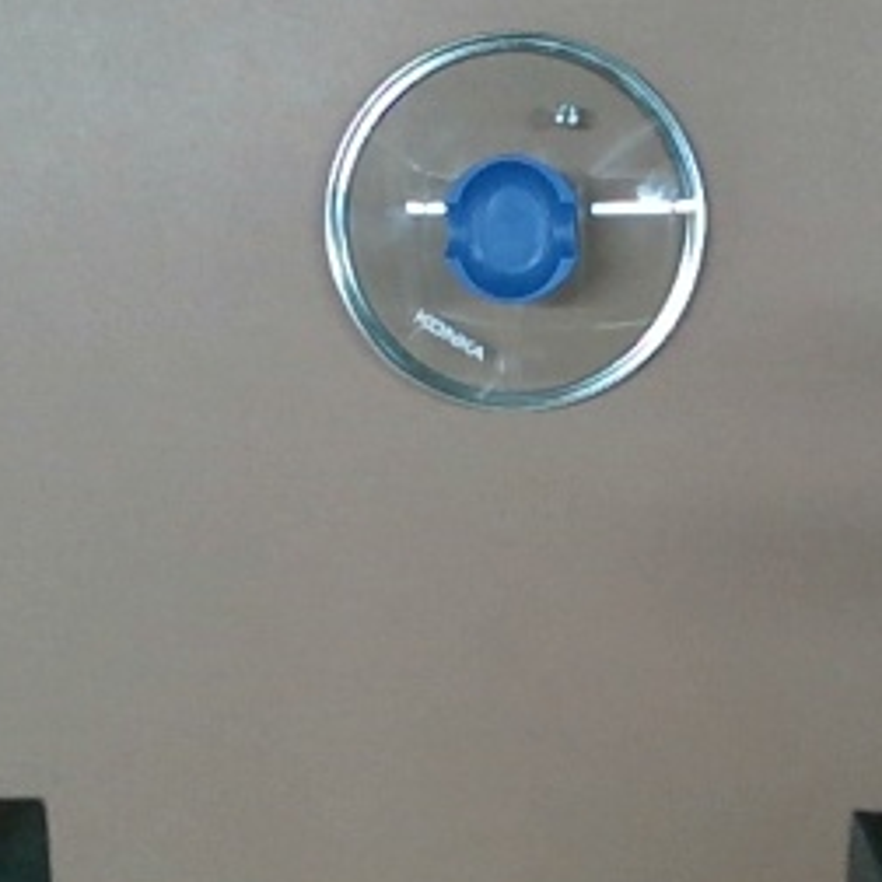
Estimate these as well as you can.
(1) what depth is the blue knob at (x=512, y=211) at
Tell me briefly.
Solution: Looks like 568 millimetres.
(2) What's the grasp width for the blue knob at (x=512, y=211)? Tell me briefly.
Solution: I'd say 54 millimetres.
